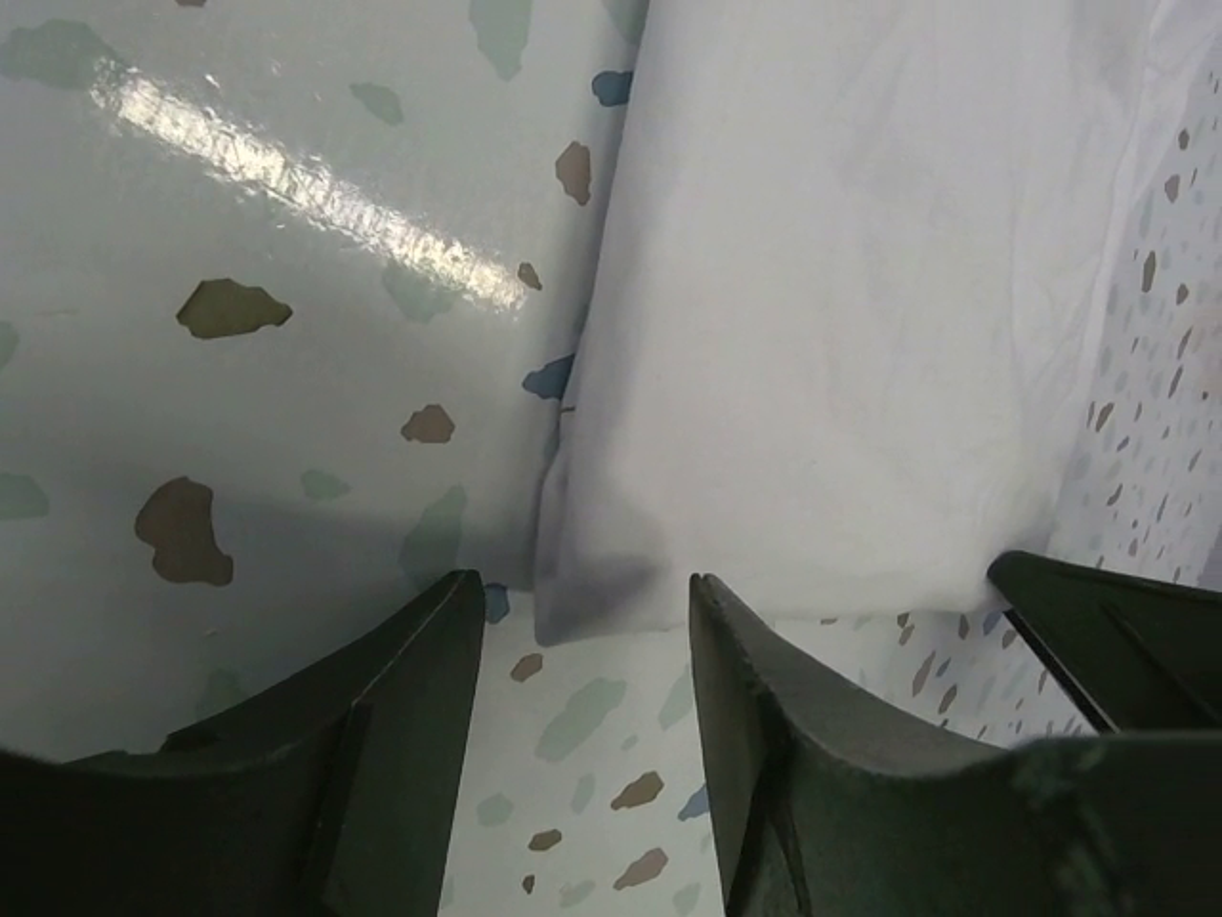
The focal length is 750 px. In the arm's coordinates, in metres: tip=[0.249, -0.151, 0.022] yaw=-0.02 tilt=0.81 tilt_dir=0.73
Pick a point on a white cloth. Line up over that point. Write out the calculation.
White cloth: pixel (871, 199)
Going straight down, the gripper lands at: (562, 574)
Error right in the image: about 0.081 m
Error up in the image: about 0.075 m
Image right, in the arm's axes = (cos(yaw), sin(yaw)) = (cos(-0.02), sin(-0.02)) = (1.000, -0.020)
Image up, in the arm's axes = (-sin(yaw), cos(yaw)) = (0.020, 1.000)
Move = error right * image right + error up * image up = 0.081 * (1.000, -0.020) + 0.075 * (0.020, 1.000) = (0.083, 0.073) m
Goal = tip + move = (0.249, -0.151) + (0.083, 0.073) = (0.332, -0.078) m
Distance to move = sqrt(0.083^2 + 0.073^2) = 0.111 m
Already lined up (within 0.02 m)? 0.111 >= 0.02, so no
